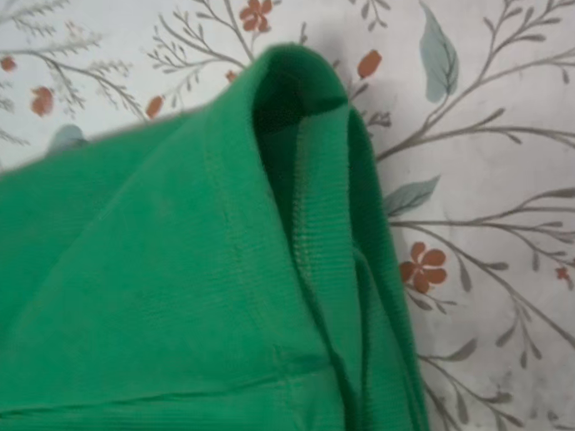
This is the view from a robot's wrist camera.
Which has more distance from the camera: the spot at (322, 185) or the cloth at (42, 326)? Looks like the cloth at (42, 326).
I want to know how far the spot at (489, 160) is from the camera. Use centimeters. The spot at (489, 160) sits about 12.8 cm away.
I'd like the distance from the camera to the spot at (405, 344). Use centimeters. Close to 12.8 cm.
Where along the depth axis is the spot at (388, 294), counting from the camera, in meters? The spot at (388, 294) sits about 0.131 m away.
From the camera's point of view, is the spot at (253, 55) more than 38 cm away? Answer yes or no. no
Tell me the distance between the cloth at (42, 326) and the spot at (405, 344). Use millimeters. Estimated: 127 mm.
